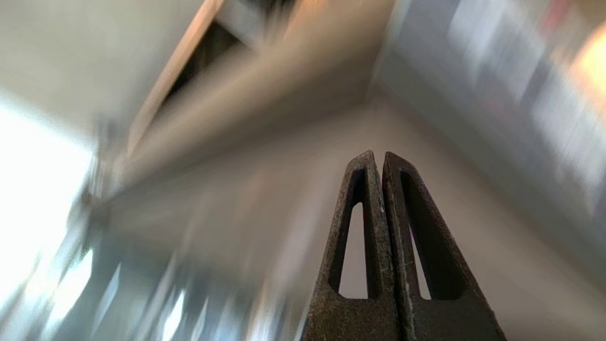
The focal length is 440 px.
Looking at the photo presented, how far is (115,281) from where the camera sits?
695 mm

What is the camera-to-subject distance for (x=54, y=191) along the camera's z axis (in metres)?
0.591

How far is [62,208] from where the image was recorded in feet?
1.938

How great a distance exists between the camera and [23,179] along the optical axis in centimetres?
57.5

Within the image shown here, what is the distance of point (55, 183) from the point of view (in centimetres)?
59.4
